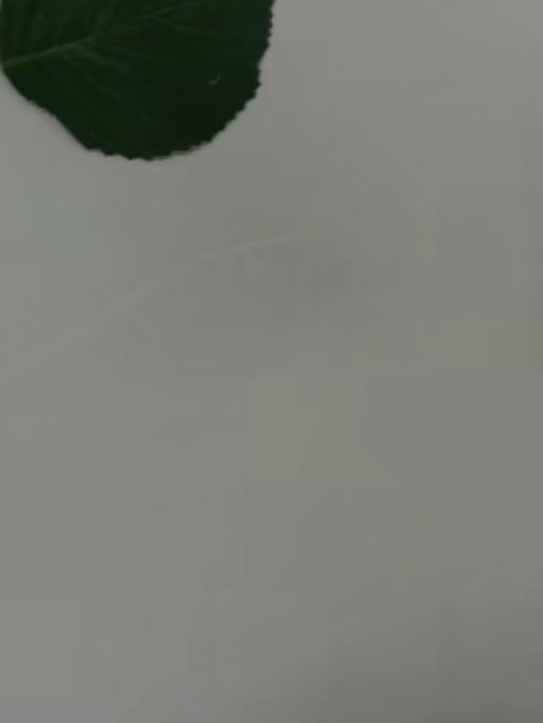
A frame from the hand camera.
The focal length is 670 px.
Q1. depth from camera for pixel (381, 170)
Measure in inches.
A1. 10.5 inches

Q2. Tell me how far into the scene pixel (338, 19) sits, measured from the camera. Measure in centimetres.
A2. 26.9 centimetres

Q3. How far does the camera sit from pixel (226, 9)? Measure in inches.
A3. 10.0 inches

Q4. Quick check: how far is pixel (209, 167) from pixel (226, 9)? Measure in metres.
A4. 0.058 metres

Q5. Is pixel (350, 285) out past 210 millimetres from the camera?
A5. yes

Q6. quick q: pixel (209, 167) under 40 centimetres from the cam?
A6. yes

